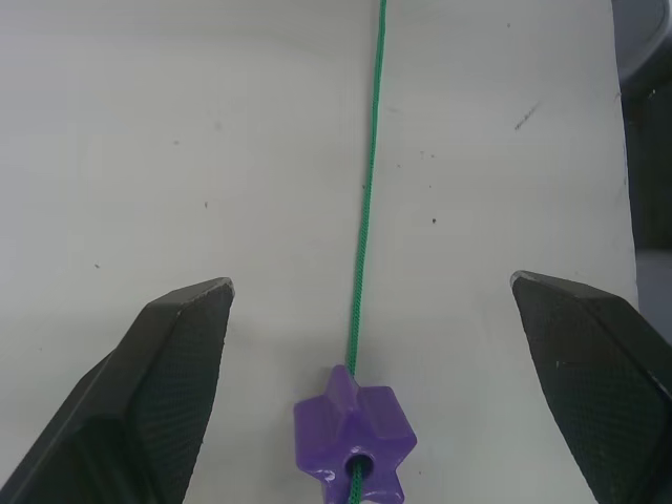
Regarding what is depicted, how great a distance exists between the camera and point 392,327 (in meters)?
0.147

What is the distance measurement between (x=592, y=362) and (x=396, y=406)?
64 millimetres

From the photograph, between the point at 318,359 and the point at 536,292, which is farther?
the point at 318,359

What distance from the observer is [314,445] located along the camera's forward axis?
11.3 cm

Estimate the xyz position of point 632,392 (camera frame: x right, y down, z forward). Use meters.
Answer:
(0.046, 0.022, 0.062)

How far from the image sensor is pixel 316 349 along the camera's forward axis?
0.472ft

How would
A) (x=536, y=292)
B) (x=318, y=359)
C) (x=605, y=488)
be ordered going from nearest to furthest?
(x=605, y=488)
(x=536, y=292)
(x=318, y=359)

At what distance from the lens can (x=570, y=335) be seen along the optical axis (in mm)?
78

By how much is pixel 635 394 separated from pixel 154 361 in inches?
2.89

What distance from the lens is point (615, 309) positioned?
0.241ft

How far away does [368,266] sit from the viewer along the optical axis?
5.99 inches

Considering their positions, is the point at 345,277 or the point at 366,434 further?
the point at 345,277

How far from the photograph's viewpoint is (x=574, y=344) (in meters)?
0.077

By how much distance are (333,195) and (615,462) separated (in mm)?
116

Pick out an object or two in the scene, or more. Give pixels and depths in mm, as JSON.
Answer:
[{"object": "purple star block", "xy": [356, 434], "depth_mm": 112}]

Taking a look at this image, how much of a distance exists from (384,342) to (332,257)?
0.117 feet

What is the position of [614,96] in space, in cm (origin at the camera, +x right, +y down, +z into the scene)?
(12.2, -6.7, 17.8)

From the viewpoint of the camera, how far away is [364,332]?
0.480 feet
